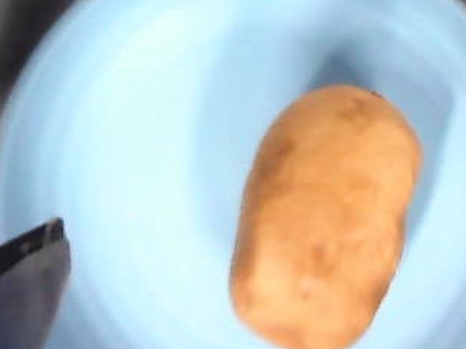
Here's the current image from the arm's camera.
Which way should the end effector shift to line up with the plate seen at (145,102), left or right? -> The plate lies to the gripper's left.
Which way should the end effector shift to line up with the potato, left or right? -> The potato lies to the gripper's right.
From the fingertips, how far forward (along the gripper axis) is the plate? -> The approach depth from the fingertips to the plate is about 4.7 in.
